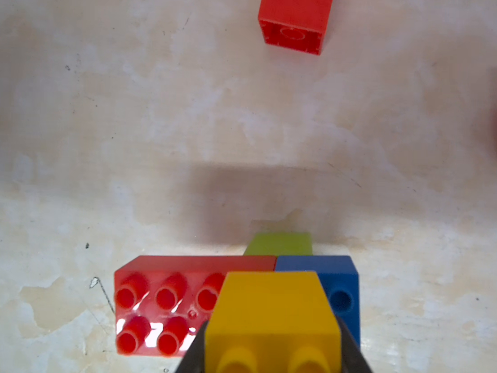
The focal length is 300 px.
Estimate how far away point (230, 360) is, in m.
0.07
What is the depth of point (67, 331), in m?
0.18
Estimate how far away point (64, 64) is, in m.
0.18
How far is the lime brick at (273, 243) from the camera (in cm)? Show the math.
Actual span ≈ 3.3 cm
Edges: (249, 244), (311, 243)
Span in pixels = √((311 - 249)² + (244 - 243)²) = 62 px
Depth = focal length × actual span / span in pixels = 300 × 3.3 / 62 = 16.0 cm
